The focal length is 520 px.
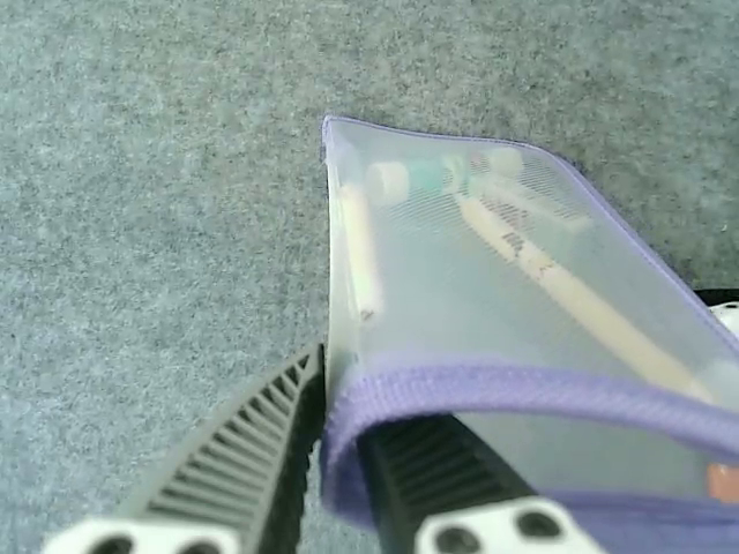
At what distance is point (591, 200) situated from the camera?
0.896ft

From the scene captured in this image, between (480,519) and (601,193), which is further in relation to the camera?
(601,193)

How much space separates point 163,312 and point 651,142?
0.280 meters

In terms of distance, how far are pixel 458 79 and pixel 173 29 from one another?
163 millimetres

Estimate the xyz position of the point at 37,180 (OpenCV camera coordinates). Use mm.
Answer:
(-184, -54, 292)

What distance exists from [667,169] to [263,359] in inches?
9.47

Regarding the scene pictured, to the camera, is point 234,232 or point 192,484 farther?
point 234,232

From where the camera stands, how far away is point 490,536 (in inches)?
2.81

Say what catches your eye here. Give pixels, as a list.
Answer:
- pouch [497, 278]

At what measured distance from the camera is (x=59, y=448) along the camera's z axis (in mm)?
282

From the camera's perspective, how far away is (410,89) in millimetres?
289

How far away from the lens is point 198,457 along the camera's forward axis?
0.091 meters

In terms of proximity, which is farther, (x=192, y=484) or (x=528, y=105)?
(x=528, y=105)

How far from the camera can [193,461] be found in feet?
0.297

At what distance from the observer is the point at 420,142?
28.3cm

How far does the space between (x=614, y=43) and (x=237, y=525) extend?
309 mm

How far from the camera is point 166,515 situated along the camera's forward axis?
0.254 ft

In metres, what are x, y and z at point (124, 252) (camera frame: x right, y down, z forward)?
(-0.134, -0.014, 0.288)
